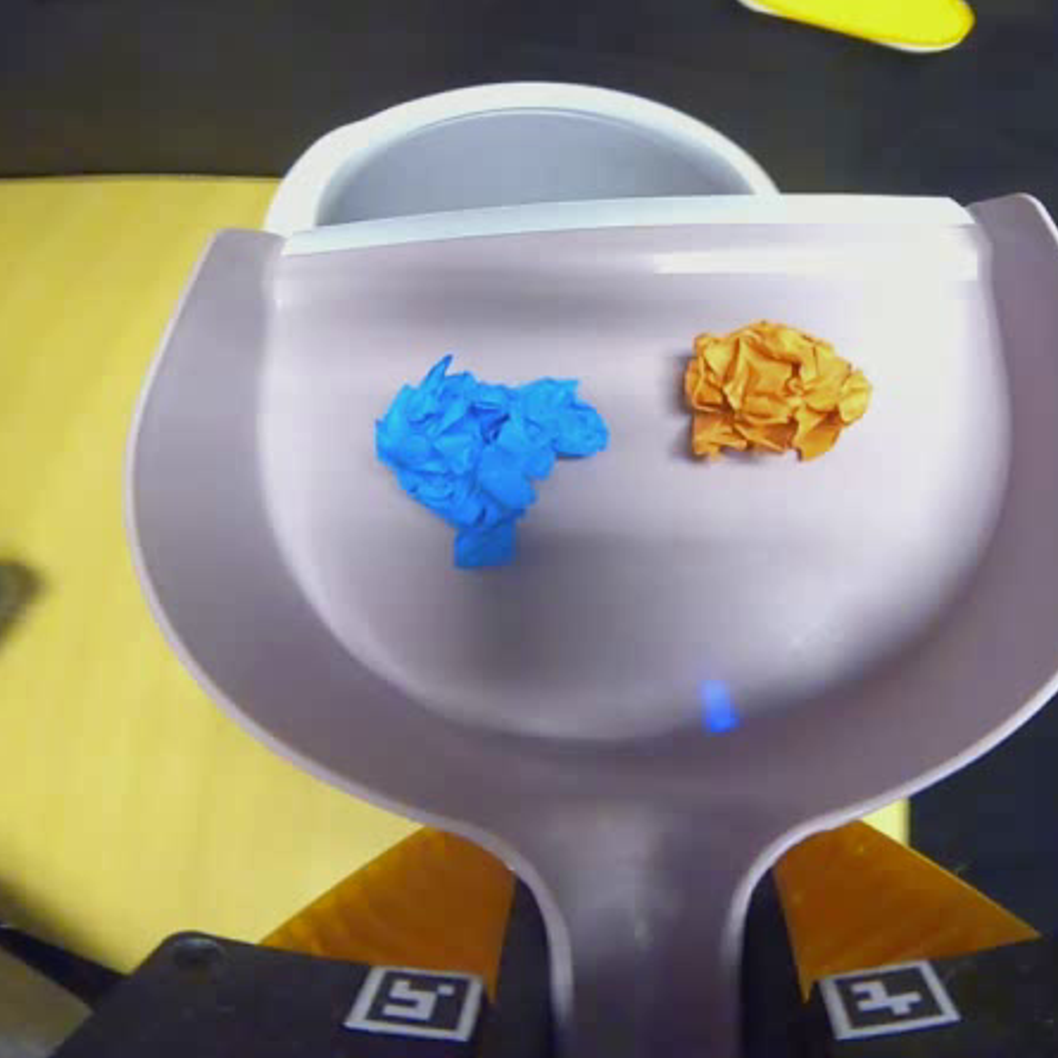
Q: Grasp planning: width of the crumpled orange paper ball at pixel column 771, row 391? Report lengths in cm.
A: around 4.4 centimeters
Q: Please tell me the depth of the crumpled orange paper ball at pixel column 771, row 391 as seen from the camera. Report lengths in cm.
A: around 16.6 centimeters
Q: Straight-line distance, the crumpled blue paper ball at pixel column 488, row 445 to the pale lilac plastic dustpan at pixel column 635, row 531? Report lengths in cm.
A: around 4.0 centimeters
